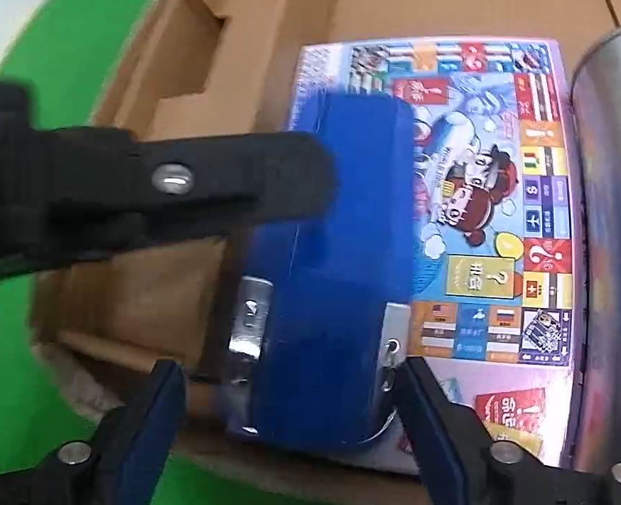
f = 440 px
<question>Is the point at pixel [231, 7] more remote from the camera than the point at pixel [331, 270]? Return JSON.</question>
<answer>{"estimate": true}</answer>
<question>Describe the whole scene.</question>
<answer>An open cardboard box sits on a green surface and holds a colourful board game box with cartoon characters, with a shiny cylindrical object beside it. A black gripper reaches in around a blue object with metal parts that is over the game box.</answer>
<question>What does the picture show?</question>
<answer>A black gripper is around a blue object with shiny metal parts, over a colourful board game box in a cardboard box.</answer>
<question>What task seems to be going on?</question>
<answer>Picking up or placing an item in a box</answer>
